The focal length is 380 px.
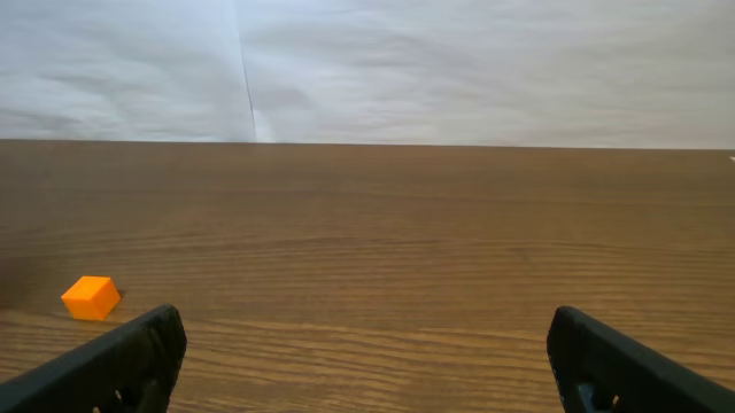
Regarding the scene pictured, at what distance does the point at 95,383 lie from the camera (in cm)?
7.0

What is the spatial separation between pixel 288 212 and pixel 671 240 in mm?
436

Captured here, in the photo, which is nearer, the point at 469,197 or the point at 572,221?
the point at 572,221

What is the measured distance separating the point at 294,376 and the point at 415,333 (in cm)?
10.1

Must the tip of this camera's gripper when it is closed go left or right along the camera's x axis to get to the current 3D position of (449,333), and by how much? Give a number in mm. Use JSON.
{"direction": "right", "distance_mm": 69}

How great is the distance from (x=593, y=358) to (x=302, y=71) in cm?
57.8

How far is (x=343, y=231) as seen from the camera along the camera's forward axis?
0.432m

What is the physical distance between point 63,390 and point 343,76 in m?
0.568

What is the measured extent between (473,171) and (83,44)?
0.634 meters

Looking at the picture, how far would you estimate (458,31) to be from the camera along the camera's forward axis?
0.533 m

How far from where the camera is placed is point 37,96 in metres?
0.636

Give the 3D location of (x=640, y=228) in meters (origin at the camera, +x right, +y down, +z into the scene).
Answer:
(0.316, 0.021, 0.429)

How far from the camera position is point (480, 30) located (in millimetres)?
530

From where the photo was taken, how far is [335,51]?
1.838ft

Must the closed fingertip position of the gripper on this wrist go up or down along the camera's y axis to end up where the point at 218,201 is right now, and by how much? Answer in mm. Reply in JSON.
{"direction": "up", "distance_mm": 43}

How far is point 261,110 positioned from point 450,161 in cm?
31.9

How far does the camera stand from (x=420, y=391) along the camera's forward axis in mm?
265

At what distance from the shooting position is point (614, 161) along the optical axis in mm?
576

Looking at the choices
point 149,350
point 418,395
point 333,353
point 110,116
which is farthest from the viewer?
point 110,116

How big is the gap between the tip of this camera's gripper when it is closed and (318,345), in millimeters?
217

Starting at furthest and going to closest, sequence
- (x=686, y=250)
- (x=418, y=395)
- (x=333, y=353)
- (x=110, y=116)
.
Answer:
(x=110, y=116), (x=686, y=250), (x=333, y=353), (x=418, y=395)

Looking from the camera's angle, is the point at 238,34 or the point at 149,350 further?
the point at 238,34

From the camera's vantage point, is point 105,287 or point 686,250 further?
point 686,250

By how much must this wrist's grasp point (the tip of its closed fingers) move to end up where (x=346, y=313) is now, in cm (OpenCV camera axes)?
(-1.7, 5.9, 22.7)

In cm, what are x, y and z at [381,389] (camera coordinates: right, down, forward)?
(1.1, 12.8, 26.7)

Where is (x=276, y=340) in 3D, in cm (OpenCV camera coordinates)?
(-7.2, 10.5, 30.4)

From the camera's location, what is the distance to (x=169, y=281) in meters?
0.364
